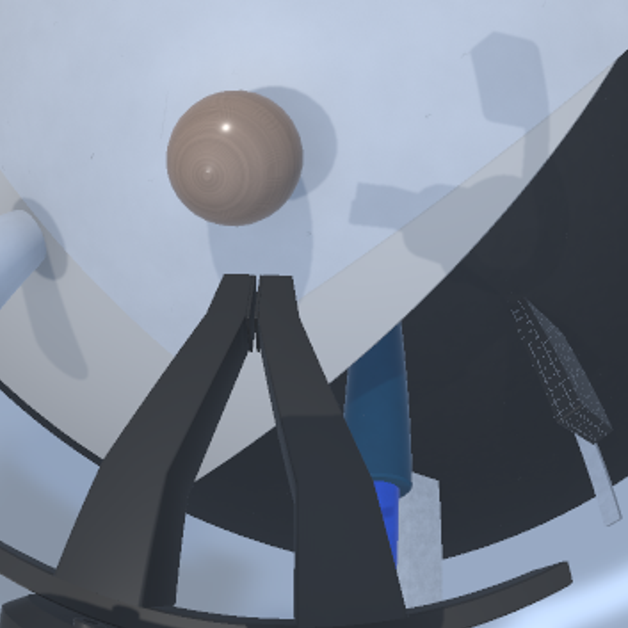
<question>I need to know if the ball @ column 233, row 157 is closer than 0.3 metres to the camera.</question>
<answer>Yes</answer>
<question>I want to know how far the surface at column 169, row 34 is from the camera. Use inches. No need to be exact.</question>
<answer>Around 5 inches</answer>
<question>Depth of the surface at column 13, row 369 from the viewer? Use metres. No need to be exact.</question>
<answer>Around 0.42 metres</answer>
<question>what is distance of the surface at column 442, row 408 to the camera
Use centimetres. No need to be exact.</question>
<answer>Around 164 centimetres</answer>
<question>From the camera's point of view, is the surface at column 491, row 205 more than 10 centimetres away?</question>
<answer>Yes</answer>
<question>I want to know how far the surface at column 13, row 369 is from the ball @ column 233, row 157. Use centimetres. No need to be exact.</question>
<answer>Around 59 centimetres</answer>
